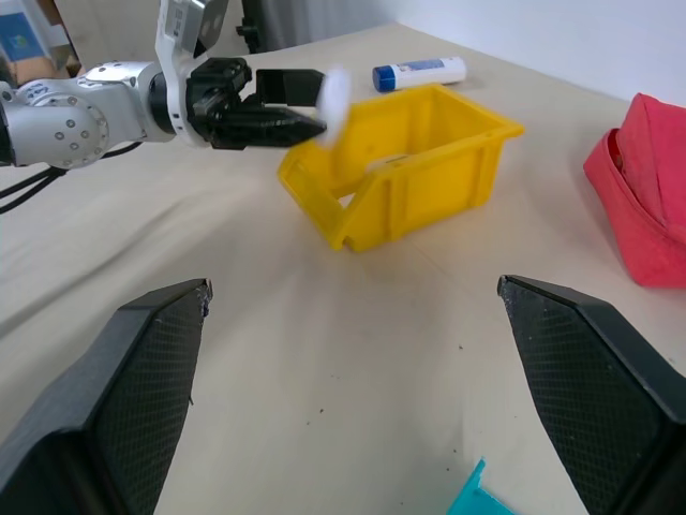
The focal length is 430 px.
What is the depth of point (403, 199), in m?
0.323
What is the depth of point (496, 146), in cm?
33.9
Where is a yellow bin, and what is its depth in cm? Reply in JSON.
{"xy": [420, 156], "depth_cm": 31.1}
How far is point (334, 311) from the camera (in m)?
0.306
